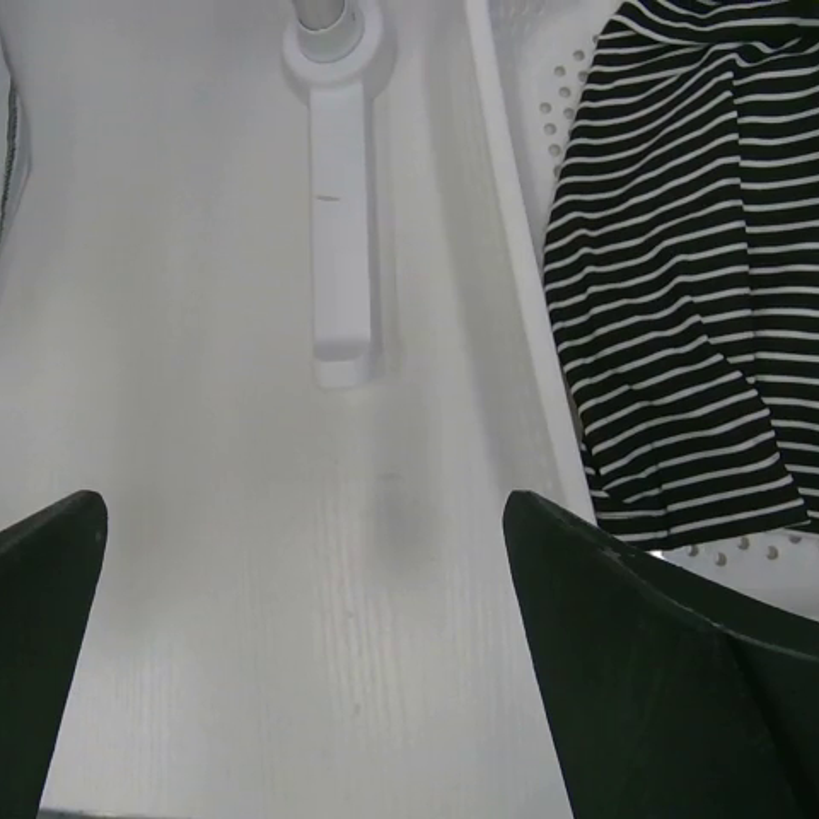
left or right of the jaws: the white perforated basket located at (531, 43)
right
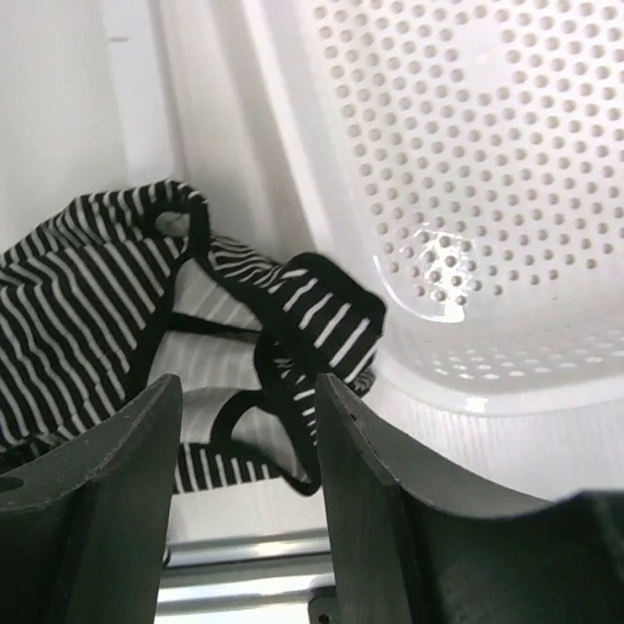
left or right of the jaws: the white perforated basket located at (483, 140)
right
